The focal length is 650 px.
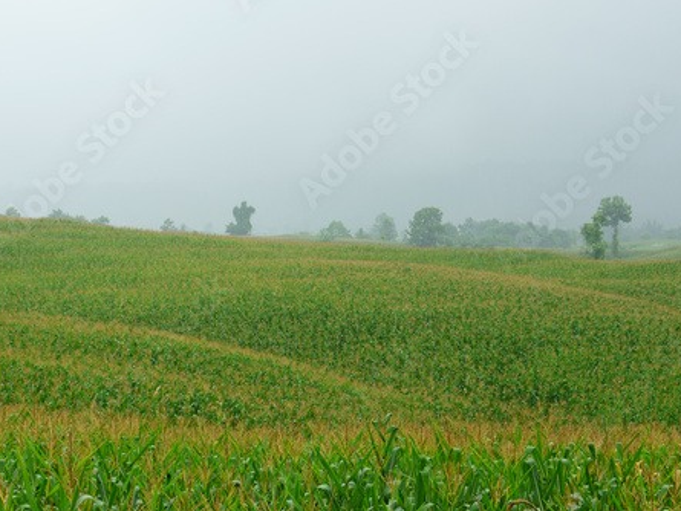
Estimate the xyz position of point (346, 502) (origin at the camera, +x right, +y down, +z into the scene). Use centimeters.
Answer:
(-3, 164, 473)

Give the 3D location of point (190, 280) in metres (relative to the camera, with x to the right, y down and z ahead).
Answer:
(-6.91, 1.16, 28.82)

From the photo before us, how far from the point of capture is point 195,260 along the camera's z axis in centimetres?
3500

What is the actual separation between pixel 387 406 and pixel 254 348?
657 centimetres

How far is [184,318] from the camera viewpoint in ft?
76.6

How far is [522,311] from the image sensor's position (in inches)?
1022

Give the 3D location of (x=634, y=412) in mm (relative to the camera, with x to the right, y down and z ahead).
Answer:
(6843, 3671, 18285)

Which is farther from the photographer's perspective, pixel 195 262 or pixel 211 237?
pixel 211 237

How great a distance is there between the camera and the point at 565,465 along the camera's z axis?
5.64 meters

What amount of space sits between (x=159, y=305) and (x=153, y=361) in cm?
775

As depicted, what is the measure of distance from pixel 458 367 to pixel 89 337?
1053 cm

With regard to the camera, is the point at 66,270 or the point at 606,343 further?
the point at 66,270

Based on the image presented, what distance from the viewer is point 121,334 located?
61.3ft

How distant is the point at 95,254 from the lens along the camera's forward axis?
3528 cm

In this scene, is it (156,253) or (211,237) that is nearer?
(156,253)

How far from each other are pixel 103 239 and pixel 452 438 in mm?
38448

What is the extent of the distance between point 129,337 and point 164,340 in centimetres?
102

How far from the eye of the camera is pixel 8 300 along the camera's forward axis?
81.2 feet

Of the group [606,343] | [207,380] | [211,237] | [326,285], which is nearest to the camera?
[207,380]

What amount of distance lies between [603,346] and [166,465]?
2021 centimetres

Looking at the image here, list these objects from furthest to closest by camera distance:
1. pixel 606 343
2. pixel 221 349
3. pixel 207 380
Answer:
pixel 606 343, pixel 221 349, pixel 207 380

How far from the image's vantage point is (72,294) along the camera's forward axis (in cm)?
2576

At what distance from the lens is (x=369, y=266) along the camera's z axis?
115ft
